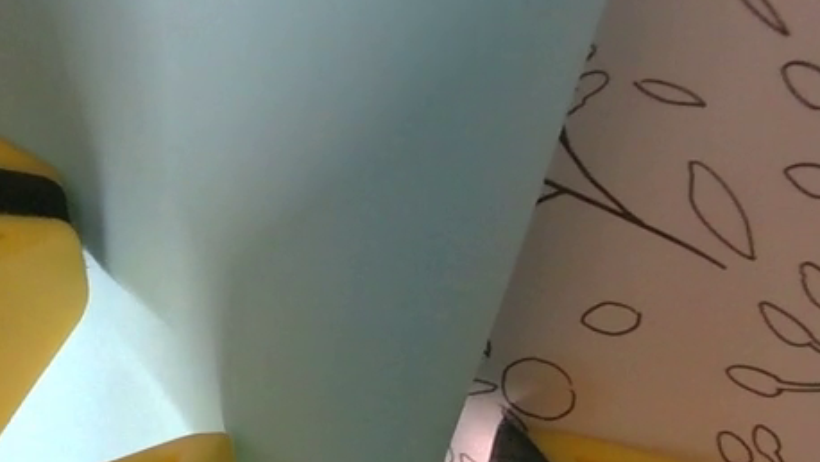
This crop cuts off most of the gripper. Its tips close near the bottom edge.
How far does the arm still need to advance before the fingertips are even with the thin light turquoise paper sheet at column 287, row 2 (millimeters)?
14 millimeters

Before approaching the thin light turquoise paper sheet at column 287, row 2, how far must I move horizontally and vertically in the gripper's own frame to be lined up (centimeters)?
left: 1.1 centimeters, then up: 5.7 centimeters

